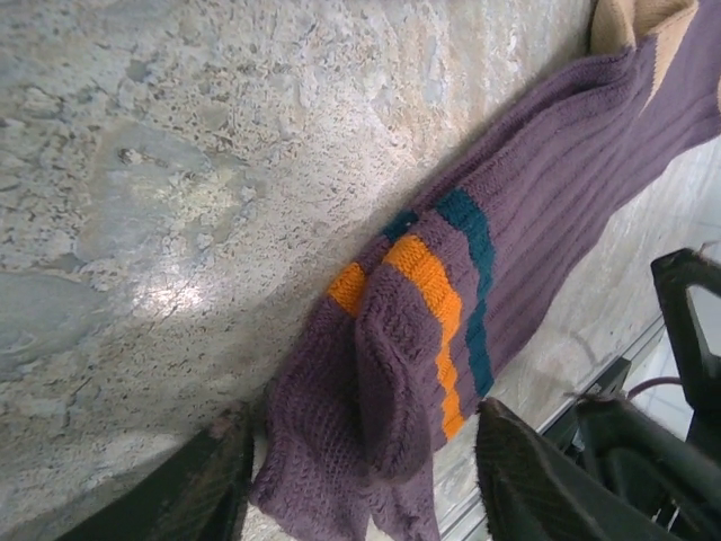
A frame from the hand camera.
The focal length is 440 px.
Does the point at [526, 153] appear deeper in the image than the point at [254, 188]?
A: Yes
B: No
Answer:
A
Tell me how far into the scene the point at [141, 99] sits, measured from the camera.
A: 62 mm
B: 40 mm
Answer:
A
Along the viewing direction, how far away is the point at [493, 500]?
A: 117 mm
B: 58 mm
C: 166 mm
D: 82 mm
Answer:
D
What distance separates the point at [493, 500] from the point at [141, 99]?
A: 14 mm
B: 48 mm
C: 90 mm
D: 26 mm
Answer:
C
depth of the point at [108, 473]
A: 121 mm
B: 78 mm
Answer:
B
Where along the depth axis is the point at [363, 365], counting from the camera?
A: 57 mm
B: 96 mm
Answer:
B
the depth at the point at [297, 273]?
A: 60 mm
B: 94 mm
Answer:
B
